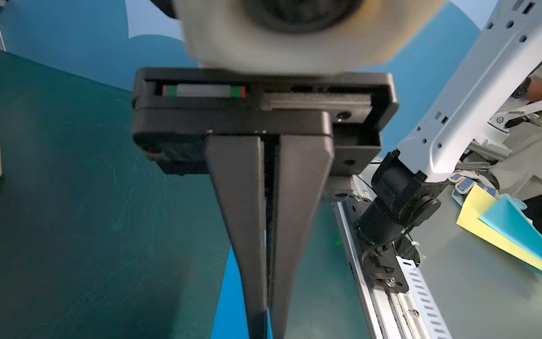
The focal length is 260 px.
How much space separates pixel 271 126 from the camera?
0.316ft

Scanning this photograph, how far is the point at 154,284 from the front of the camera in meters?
0.263

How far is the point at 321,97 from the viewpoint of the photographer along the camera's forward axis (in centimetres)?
10.6

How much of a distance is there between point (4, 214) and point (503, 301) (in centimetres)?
71.0

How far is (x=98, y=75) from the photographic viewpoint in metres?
0.507

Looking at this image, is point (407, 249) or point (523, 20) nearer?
point (523, 20)

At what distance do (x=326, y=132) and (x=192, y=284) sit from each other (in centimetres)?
24.6

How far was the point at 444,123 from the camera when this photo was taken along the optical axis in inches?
12.30

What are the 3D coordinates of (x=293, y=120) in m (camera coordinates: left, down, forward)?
(-0.008, -0.016, 0.097)

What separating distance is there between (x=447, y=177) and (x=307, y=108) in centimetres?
31.3

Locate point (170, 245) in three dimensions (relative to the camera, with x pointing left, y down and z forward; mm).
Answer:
(119, 85, 302)

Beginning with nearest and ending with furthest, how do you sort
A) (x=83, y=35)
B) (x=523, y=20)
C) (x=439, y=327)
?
(x=523, y=20) → (x=439, y=327) → (x=83, y=35)

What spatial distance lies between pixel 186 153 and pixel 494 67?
31.2 centimetres

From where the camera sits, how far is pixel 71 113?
409mm

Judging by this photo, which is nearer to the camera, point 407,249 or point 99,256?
point 99,256

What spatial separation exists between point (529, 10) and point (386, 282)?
0.312 meters

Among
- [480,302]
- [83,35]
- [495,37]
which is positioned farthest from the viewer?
[83,35]

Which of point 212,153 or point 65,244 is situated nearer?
point 212,153

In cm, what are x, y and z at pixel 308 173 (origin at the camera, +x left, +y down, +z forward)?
(-1.3, 0.2, 9.4)

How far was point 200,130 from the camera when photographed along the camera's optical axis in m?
0.097

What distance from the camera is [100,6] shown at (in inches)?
17.90

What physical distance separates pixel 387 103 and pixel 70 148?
0.406m

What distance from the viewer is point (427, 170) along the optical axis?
0.324 m
